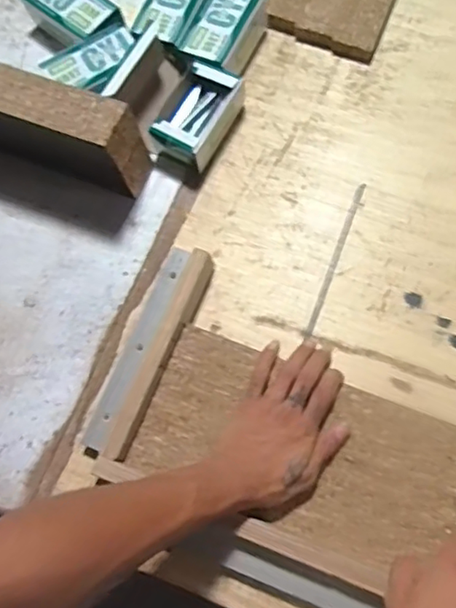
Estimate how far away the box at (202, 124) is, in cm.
67.4
